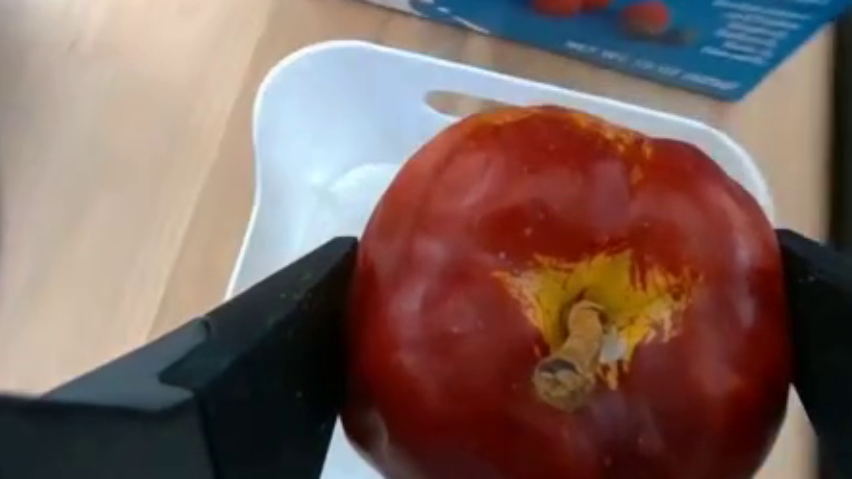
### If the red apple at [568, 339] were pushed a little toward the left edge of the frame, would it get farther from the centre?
no

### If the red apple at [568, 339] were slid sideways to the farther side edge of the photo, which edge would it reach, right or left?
left

